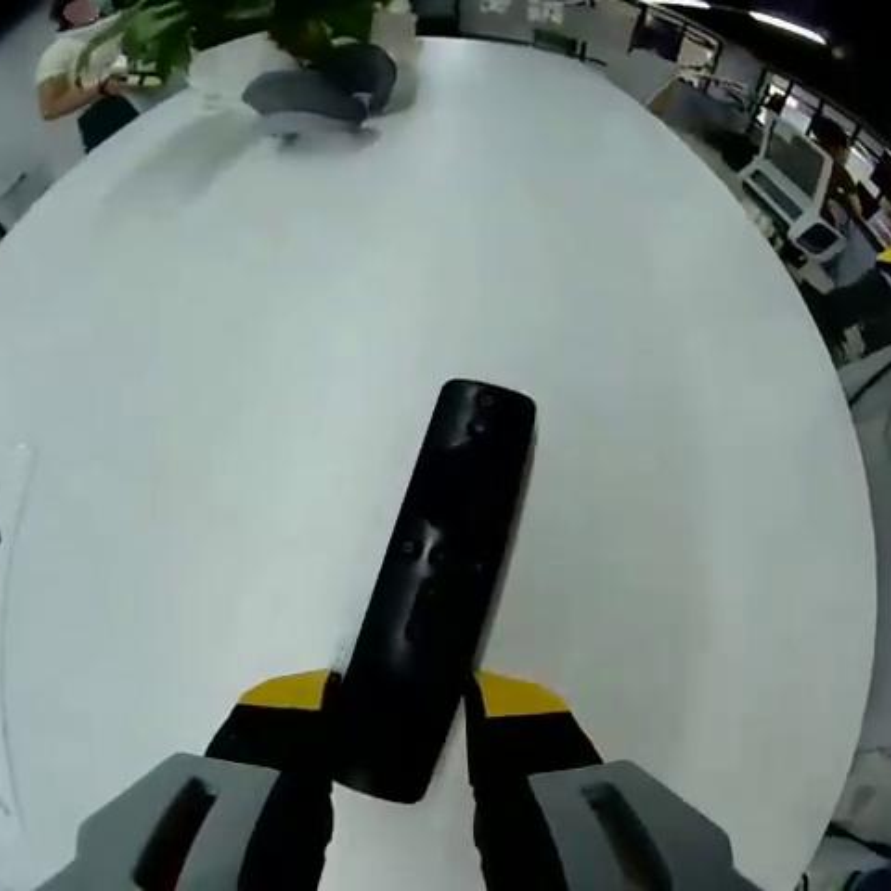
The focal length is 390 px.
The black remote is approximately 4 cm in width.
